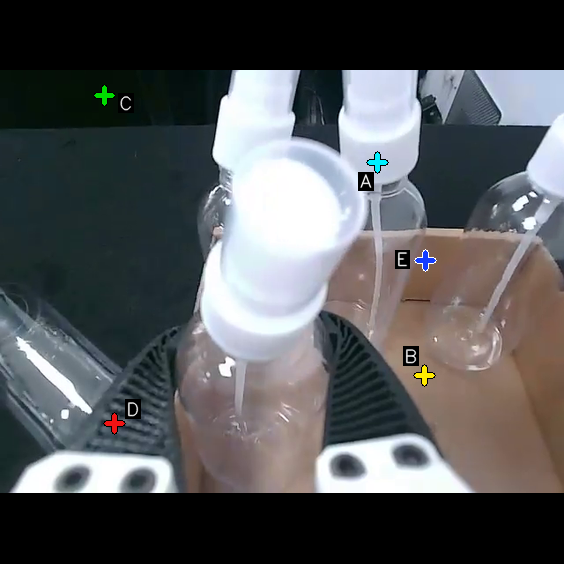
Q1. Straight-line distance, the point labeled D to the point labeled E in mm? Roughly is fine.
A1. 163 mm

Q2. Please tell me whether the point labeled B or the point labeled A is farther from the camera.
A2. the point labeled B

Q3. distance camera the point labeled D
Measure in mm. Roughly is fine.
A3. 86 mm

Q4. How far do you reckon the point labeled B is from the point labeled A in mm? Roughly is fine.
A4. 112 mm

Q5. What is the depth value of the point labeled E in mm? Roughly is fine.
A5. 201 mm

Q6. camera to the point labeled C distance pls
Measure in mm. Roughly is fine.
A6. 639 mm

